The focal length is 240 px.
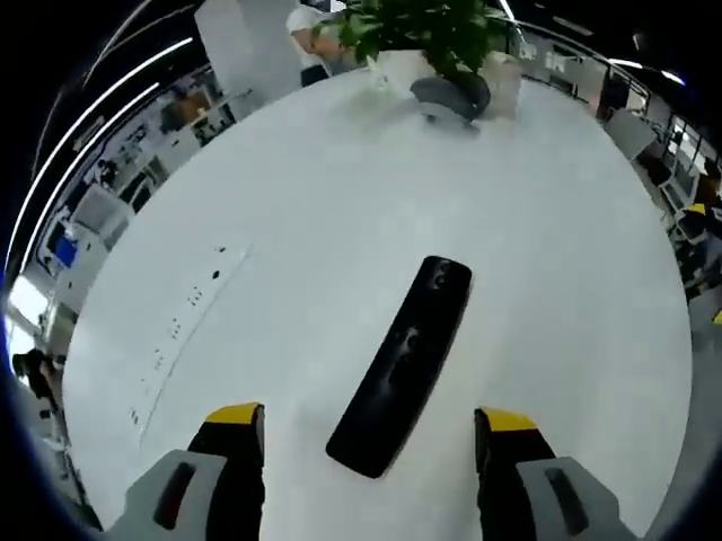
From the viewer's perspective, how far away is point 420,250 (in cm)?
19.9

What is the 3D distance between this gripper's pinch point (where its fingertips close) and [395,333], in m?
0.04

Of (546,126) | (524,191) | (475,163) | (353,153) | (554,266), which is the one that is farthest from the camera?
(546,126)

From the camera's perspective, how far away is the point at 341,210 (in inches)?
9.28

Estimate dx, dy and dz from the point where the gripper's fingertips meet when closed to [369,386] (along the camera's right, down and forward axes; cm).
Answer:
(0.0, 1.0, 1.6)

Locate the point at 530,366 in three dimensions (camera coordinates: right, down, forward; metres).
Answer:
(0.115, 0.057, 0.139)

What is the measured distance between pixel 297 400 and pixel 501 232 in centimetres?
22.5

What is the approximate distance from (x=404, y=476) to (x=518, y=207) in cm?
26.5

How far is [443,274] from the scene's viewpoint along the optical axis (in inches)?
6.60

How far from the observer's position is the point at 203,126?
70.54 inches

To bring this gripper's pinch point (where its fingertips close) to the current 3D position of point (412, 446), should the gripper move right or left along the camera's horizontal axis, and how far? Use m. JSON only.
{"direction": "right", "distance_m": 0.028}

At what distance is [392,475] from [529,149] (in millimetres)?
447

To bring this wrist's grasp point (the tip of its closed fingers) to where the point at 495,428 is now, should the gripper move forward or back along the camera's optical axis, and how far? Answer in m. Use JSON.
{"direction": "back", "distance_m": 0.050}

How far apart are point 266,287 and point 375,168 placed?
0.19 meters

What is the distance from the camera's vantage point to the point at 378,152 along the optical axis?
0.29m

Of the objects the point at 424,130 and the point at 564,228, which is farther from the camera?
the point at 424,130

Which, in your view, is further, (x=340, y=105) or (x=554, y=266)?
(x=340, y=105)

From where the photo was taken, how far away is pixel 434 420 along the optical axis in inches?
5.27

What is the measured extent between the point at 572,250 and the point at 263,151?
493 millimetres

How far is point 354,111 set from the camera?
15.63 inches

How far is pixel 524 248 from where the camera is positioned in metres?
0.19

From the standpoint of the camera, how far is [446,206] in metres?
0.22

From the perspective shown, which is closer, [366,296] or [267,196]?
[366,296]

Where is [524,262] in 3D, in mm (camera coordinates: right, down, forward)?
(134, -23, 181)

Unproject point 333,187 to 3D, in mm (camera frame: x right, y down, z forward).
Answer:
(-46, -117, 257)

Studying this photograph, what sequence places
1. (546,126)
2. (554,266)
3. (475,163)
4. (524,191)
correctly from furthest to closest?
(546,126) → (475,163) → (524,191) → (554,266)

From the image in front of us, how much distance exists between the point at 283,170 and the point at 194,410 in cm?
32.0
